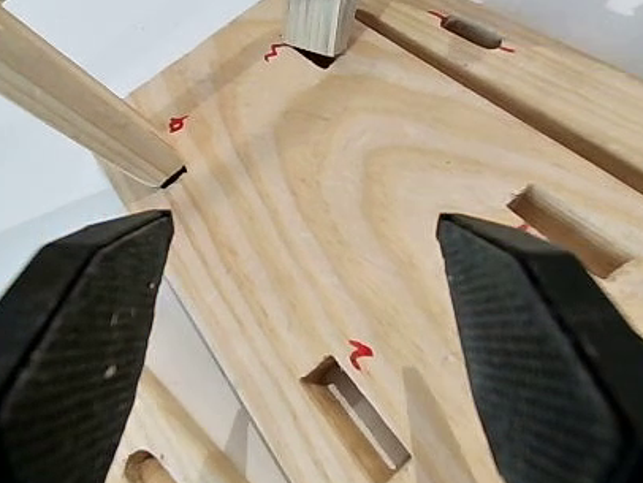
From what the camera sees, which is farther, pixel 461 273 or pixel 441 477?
pixel 441 477

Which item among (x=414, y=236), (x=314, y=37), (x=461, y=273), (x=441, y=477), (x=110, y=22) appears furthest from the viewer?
(x=110, y=22)

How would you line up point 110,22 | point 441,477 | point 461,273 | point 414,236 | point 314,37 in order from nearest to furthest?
point 461,273, point 441,477, point 414,236, point 314,37, point 110,22

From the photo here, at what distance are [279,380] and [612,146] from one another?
13.5cm

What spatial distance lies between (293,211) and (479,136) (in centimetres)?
7.4

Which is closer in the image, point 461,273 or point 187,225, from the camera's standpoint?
point 461,273

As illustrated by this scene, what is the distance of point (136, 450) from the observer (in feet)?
0.525

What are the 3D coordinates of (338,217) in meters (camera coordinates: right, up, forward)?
(0.006, 0.009, 0.176)

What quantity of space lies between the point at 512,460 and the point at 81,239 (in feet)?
0.242

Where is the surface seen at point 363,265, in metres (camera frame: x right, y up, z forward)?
(0.014, -0.008, 0.166)

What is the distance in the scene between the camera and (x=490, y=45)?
0.203 meters

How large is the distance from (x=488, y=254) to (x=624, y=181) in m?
0.113

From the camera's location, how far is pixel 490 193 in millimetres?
165

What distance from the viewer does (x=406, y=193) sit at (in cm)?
17.3

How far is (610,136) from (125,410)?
0.550 feet

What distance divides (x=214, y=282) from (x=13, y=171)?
171 millimetres

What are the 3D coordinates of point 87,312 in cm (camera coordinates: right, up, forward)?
(-3.3, -1.0, 6.7)

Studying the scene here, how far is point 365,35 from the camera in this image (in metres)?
0.214

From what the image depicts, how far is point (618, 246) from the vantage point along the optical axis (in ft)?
0.488

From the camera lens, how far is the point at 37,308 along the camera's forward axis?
6.2 cm

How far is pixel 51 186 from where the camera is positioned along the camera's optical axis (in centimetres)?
25.5

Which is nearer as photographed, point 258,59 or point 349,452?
point 349,452

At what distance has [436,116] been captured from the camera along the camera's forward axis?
0.607ft
